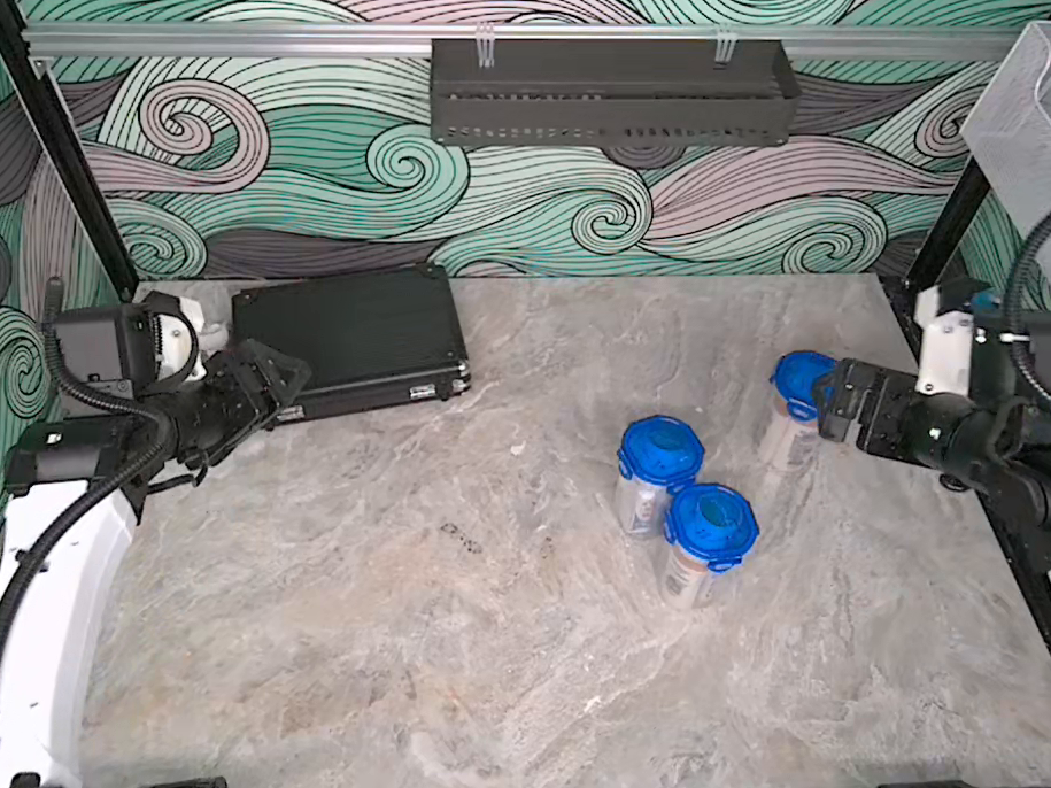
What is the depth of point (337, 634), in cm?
89.8
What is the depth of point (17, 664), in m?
0.435
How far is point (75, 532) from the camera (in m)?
0.485
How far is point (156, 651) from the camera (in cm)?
88.5
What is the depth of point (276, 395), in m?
0.689
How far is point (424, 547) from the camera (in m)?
0.967
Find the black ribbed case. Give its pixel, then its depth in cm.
(380, 338), 113.4 cm
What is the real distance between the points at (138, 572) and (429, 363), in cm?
41.2
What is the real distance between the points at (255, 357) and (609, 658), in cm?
48.8
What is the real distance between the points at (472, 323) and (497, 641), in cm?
45.6
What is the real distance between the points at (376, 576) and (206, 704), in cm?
21.4
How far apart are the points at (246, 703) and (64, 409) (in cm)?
41.8
